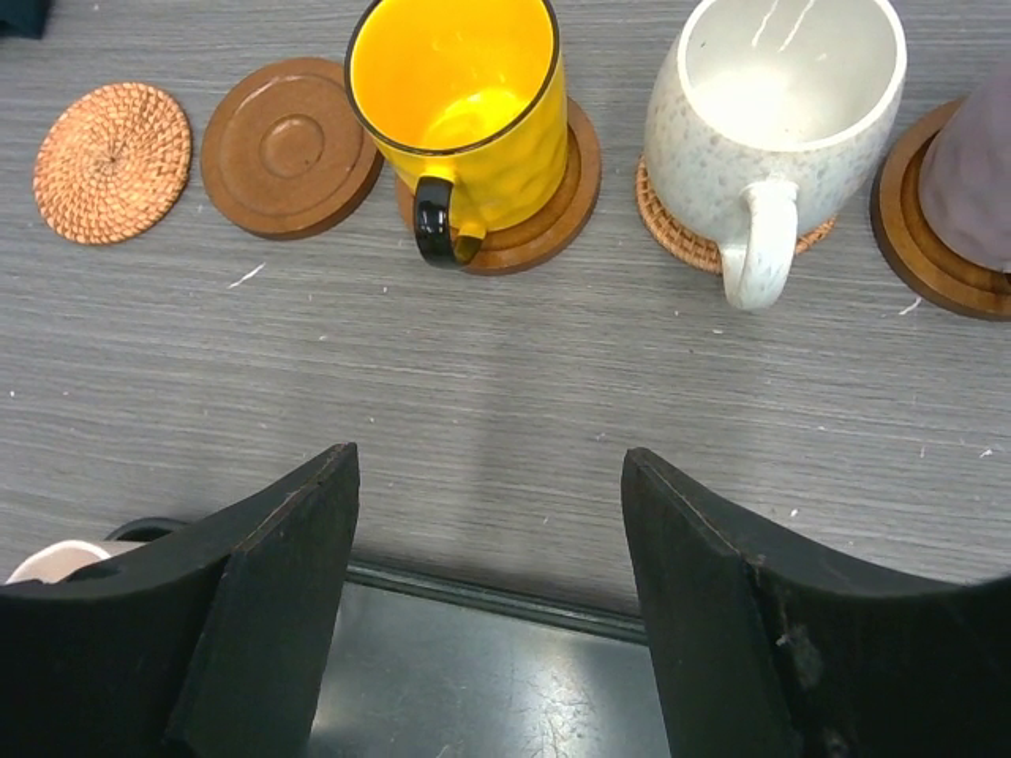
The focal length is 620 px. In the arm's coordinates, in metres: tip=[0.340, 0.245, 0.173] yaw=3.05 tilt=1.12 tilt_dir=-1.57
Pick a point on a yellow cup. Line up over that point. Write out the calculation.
Yellow cup: pixel (454, 79)
Going straight down, the gripper lands at: (550, 498)
Error right in the picture ≈ -0.040 m
Error up in the picture ≈ 0.204 m
Picture right, in the arm's axes = (cos(yaw), sin(yaw)) = (cos(3.05), sin(3.05)) = (-0.996, 0.091)
Picture up, in the arm's axes = (-sin(yaw), cos(yaw)) = (-0.091, -0.996)
Move = error right × picture right + error up × picture up = -0.040 × (-0.996, 0.091) + 0.204 × (-0.091, -0.996) = (0.021, -0.207) m
Target = tip + move = (0.340, 0.245) + (0.021, -0.207) = (0.361, 0.038) m
Length of the move = √(0.021² + (-0.207)²) = 0.208 m
Lined up already (within 0.02 m)? 0.208 ≥ 0.02, so no
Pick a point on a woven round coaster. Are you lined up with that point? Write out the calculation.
Woven round coaster: pixel (114, 157)
Going straight down, the gripper lands at: (550, 498)
Error right in the picture ≈ -0.259 m
Error up in the picture ≈ 0.205 m
Picture right, in the arm's axes = (cos(yaw), sin(yaw)) = (cos(3.05), sin(3.05)) = (-0.996, 0.091)
Picture up, in the arm's axes = (-sin(yaw), cos(yaw)) = (-0.091, -0.996)
Move = error right × picture right + error up × picture up = -0.259 × (-0.996, 0.091) + 0.205 × (-0.091, -0.996) = (0.239, -0.228) m
Target = tip + move = (0.340, 0.245) + (0.239, -0.228) = (0.579, 0.017) m
Length of the move = √(0.239² + (-0.228)²) = 0.330 m
Lined up (within 0.02 m)? 0.330 ≥ 0.02, so no
